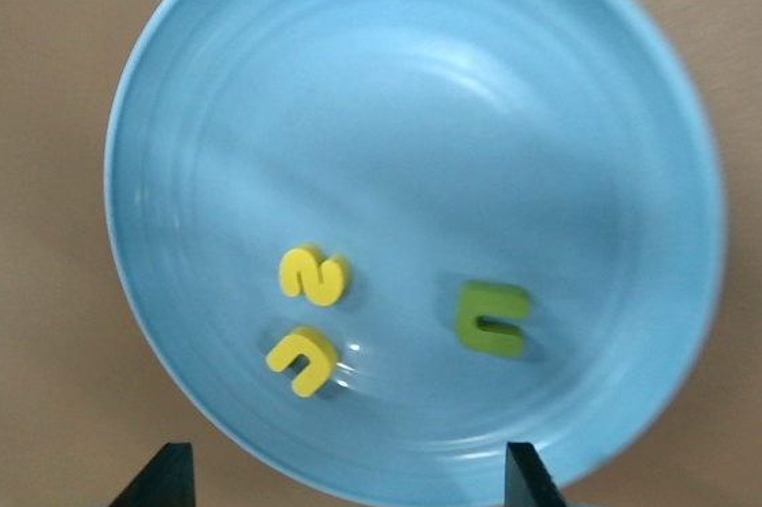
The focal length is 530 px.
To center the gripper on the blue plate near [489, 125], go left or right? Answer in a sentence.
That's right.
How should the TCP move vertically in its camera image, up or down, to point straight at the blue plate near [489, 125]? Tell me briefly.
Up in the wrist-cam view.
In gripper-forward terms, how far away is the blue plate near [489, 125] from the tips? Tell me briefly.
Estimated 8 mm.
